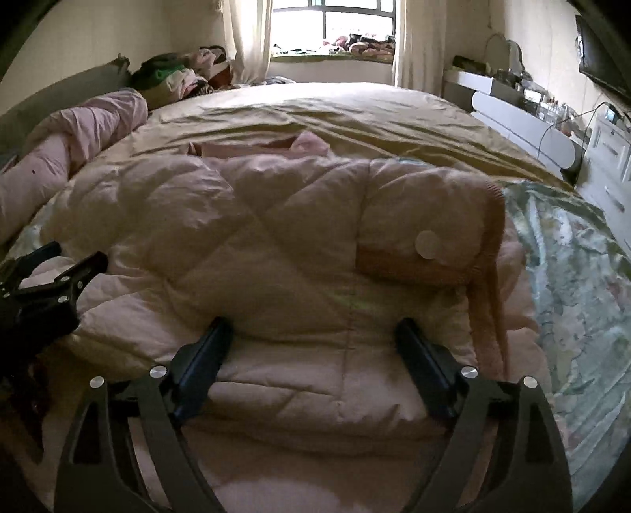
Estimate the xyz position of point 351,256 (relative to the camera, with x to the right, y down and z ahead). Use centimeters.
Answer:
(1.6, -0.1, 10.2)

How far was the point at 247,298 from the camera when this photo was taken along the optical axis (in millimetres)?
101

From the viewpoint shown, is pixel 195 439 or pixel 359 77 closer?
pixel 195 439

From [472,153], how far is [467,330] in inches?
15.59

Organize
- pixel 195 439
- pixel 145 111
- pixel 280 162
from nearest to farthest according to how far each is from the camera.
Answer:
pixel 195 439 < pixel 280 162 < pixel 145 111

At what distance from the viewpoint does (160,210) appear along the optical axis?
117 mm

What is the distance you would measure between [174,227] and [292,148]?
17.5 centimetres

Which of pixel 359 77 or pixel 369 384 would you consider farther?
pixel 359 77

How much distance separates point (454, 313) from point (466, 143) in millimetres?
451

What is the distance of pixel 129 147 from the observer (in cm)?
51.7

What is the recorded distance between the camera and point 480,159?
1.029 feet

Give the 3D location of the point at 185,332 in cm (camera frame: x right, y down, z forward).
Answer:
(-5.9, 3.4, 9.6)

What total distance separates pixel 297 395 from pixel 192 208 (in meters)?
0.102

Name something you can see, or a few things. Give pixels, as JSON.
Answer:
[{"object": "pale green printed blanket", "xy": [572, 276]}]

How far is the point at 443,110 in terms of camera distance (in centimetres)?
62.1

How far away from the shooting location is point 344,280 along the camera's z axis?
0.102 metres

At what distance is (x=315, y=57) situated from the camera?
5.685ft

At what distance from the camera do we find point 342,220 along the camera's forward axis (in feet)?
0.339
